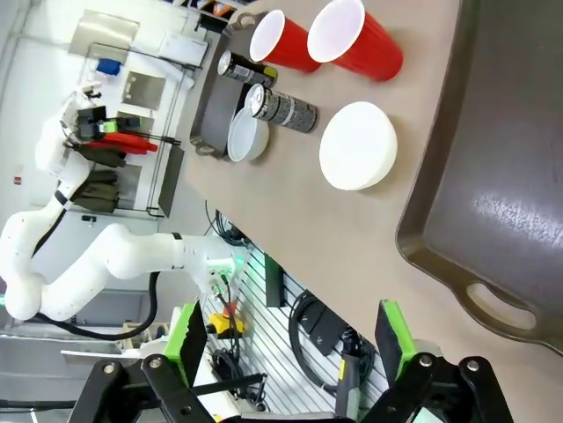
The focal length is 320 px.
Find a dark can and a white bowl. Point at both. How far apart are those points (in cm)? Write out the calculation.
Dark can: pixel (276, 107), depth ~ 45.8 cm
White bowl: pixel (249, 132), depth ~ 62.7 cm
Gap across the image ~ 6.0 cm
Depth gap = 62.7 - 45.8 = 16.9 cm
Distance = sqrt(gap across the image**2 + depth gap**2) = sqrt(6.0**2 + 16.9**2) = 17.9 cm
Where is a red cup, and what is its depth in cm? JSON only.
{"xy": [278, 43], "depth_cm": 44.5}
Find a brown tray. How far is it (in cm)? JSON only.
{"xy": [481, 222], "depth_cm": 28.7}
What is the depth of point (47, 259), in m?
3.917
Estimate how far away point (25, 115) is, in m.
3.014
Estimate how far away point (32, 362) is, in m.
2.504
